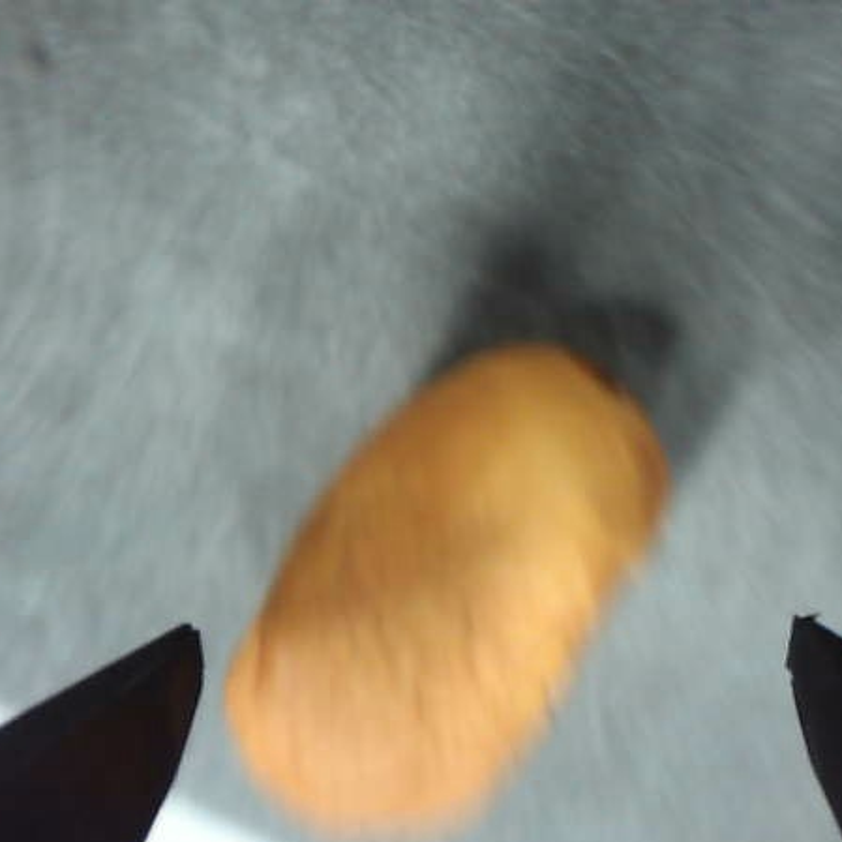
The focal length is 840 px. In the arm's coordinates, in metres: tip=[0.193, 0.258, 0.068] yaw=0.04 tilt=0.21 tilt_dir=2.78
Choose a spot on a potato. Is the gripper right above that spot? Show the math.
Potato: at (452, 584)
Going straight down, the gripper lands at: (502, 648)
Offset right in the picture ≈ -0.008 m
Offset up in the picture ≈ 0.009 m
Picture right, in the arm's axes = (cos(yaw), sin(yaw)) = (cos(0.04), sin(0.04)) = (0.999, 0.040)
Picture up, in the arm's axes = (-sin(yaw), cos(yaw)) = (-0.040, 0.999)
Move = offset right × picture right + offset up × picture up = -0.008 × (0.999, 0.040) + 0.009 × (-0.040, 0.999) = (-0.008, 0.009) m
Target = tip + move = (0.193, 0.258) + (-0.008, 0.009) = (0.185, 0.267) m
Length of the move = √((-0.008)² + 0.009²) = 0.012 m
Lined up (within 0.02 m)? 0.012 < 0.02, so yes
